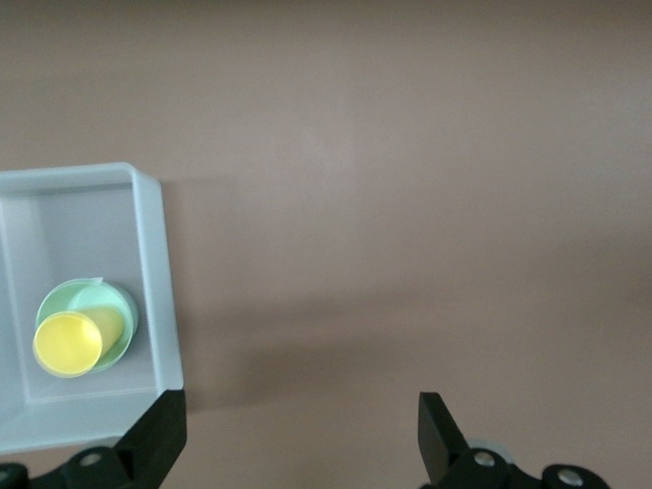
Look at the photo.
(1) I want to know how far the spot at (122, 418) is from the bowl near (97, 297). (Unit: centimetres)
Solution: 15.9 cm
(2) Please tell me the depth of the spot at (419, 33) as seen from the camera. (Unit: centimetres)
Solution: 54.0 cm
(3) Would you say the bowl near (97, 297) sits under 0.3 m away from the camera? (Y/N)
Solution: N
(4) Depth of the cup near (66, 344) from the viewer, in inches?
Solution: 17.2 in
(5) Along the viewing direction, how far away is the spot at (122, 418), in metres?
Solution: 0.487 m
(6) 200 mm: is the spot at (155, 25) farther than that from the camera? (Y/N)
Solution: Y
